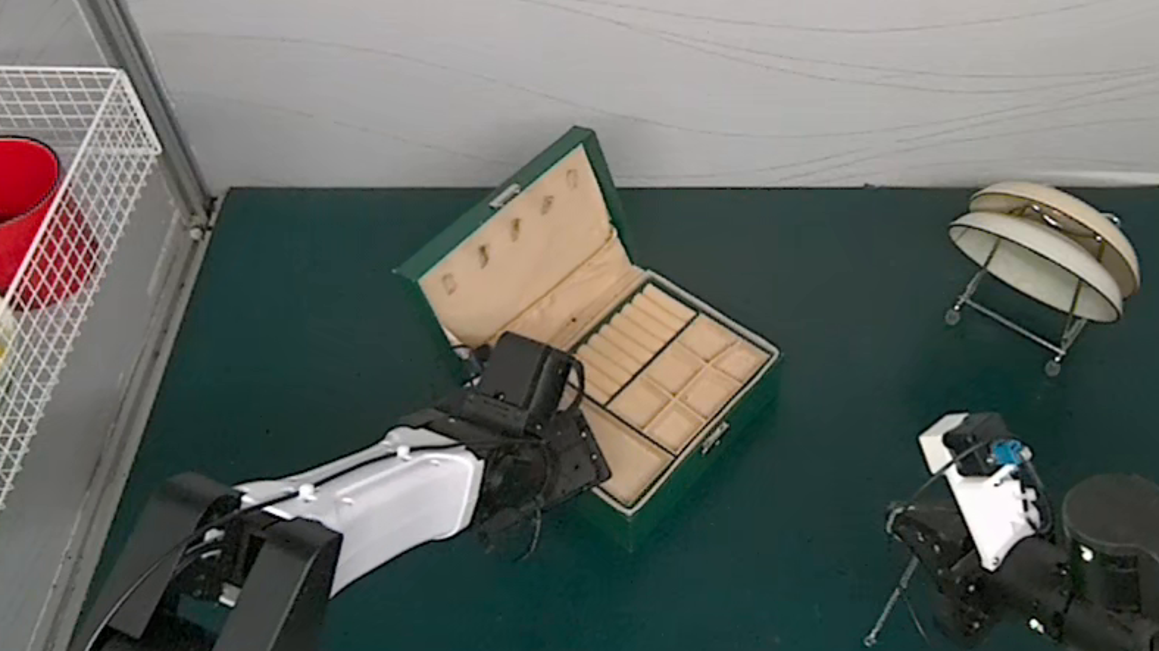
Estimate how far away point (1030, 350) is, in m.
1.08
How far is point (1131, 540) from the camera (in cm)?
56.8
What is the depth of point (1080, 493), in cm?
61.0
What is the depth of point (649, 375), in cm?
101.7
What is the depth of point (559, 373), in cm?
79.3
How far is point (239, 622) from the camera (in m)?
0.48
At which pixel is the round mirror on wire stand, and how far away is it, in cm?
(1052, 265), 94.4 cm
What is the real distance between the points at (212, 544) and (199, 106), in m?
0.76
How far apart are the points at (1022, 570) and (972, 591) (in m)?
0.03
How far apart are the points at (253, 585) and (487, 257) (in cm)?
49.7
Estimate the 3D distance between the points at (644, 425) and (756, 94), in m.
0.40
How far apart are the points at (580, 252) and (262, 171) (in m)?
0.43
